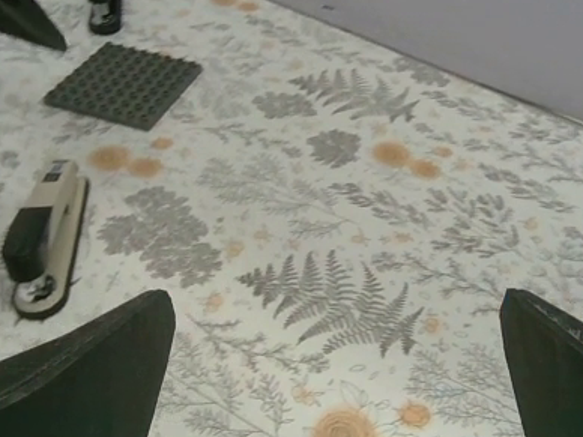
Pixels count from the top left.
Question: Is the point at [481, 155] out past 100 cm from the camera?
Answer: No

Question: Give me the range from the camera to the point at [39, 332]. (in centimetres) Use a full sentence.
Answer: The picture puts the point at [39, 332] at a depth of 46.9 cm.

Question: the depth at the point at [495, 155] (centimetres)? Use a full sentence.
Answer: Relative to the camera, the point at [495, 155] sits at a depth of 62.1 cm.

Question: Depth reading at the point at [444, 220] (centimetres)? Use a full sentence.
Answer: Seen from the camera, the point at [444, 220] lies at a depth of 55.4 cm.

